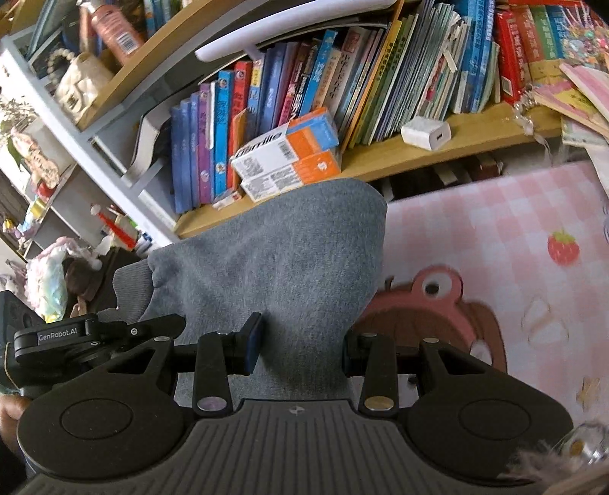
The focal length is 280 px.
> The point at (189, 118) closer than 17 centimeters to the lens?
no
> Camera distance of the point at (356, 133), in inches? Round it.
The point at (356, 133) sits about 14 inches away.
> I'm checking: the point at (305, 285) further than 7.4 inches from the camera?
no
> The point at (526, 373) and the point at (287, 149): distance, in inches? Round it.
It comes to 14 inches.
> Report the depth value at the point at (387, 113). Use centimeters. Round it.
33 centimeters from the camera.
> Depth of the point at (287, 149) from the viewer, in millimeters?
About 349 millimeters.
